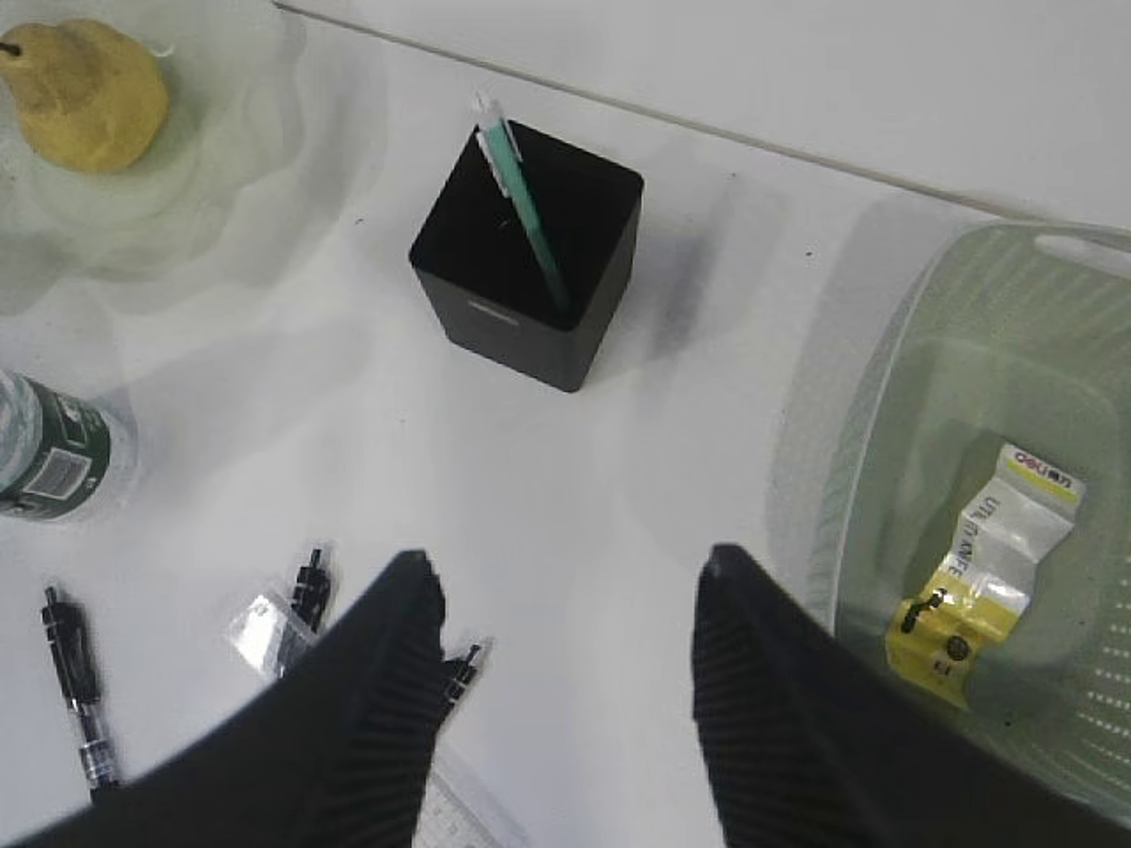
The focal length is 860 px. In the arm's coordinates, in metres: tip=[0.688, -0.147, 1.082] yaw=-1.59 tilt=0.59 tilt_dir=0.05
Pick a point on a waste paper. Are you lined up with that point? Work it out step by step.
Waste paper: pixel (981, 575)
Spot straight below the gripper: (580, 542)
Offset right in the image ≈ 0.174 m
Offset up in the image ≈ -0.016 m
Image right, in the arm's axes = (cos(yaw), sin(yaw)) = (cos(-1.59), sin(-1.59)) = (-0.019, -1.000)
Image up, in the arm's axes = (-sin(yaw), cos(yaw)) = (1.000, -0.019)
Move = offset right × image right + offset up × image up = 0.174 × (-0.019, -1.000) + (-0.016) × (1.000, -0.019) = (-0.019, -0.174) m
Goal = tip + move = (0.688, -0.147) + (-0.019, -0.174) = (0.669, -0.321) m
Distance to move = √((-0.019)² + (-0.174)²) = 0.175 m
Lined up (within 0.02 m)? 0.175 ≥ 0.02, so no
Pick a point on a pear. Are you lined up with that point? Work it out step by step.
Pear: pixel (80, 92)
Spot straight below the gripper: (580, 542)
Offset right in the image ≈ -0.233 m
Offset up in the image ≈ 0.214 m
Image right, in the arm's axes = (cos(yaw), sin(yaw)) = (cos(-1.59), sin(-1.59)) = (-0.019, -1.000)
Image up, in the arm's axes = (-sin(yaw), cos(yaw)) = (1.000, -0.019)
Move = offset right × image right + offset up × image up = -0.233 × (-0.019, -1.000) + 0.214 × (1.000, -0.019) = (0.218, 0.229) m
Goal = tip + move = (0.688, -0.147) + (0.218, 0.229) = (0.906, 0.082) m
Distance to move = √(0.218² + 0.229²) = 0.316 m
Lined up (within 0.02 m)? 0.316 ≥ 0.02, so no
